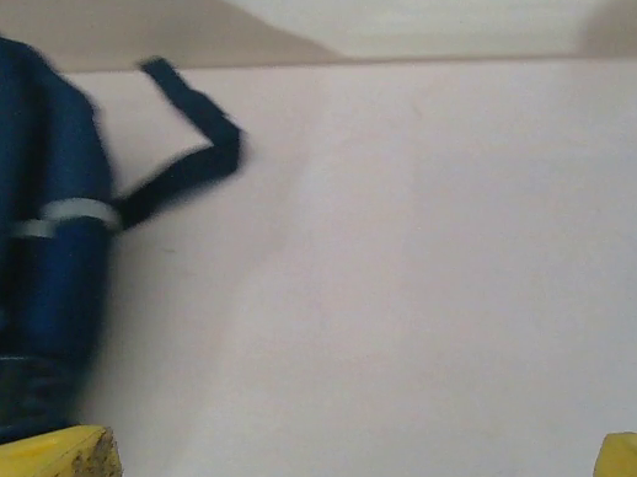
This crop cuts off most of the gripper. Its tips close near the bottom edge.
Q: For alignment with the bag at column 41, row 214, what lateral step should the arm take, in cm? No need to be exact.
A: The lateral move that lines the hand up with the bag at column 41, row 214 is 15 centimeters to the left.
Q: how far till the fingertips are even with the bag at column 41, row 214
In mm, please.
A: Moving straight along its axis, the tool tip reaches the level of the bag at column 41, row 214 after 146 millimeters.
